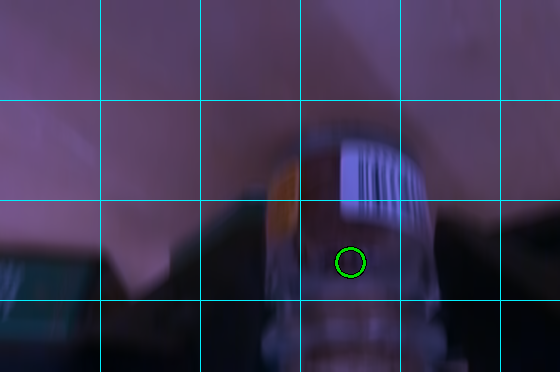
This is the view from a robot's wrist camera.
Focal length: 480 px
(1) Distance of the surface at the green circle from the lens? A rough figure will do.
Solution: about 91 millimeters
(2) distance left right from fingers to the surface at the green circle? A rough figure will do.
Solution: left 2 millimeters
